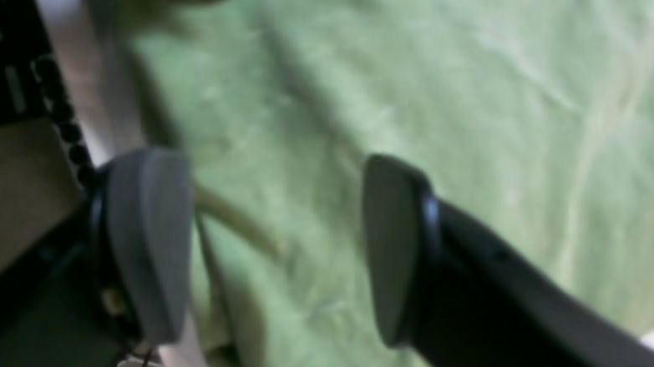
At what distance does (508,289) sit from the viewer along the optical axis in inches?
2.61

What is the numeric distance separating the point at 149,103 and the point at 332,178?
0.072 meters

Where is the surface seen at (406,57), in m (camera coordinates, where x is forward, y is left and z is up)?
(0.189, -0.030, 0.049)

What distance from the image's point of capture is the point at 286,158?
0.163m

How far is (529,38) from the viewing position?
0.685 feet

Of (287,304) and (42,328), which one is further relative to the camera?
(287,304)

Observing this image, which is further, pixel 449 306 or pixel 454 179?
pixel 454 179

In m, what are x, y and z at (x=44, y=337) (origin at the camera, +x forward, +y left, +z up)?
(0.061, 0.041, -0.022)

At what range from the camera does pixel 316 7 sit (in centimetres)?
18.6

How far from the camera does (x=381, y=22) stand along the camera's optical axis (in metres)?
0.191

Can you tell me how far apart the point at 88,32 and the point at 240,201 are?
0.090 metres

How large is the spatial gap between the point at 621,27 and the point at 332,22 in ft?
0.428

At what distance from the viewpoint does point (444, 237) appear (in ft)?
0.262

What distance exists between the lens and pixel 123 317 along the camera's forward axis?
82 mm

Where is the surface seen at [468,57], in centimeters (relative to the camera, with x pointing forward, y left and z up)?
(19.6, -5.6, 5.0)

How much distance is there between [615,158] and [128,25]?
0.695 ft

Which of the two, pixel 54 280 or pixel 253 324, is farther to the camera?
pixel 253 324

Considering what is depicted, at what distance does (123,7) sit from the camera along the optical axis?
17.0cm

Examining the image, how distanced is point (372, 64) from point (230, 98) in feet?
0.186

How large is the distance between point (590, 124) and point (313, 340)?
0.482 feet

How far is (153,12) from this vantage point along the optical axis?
0.556 feet
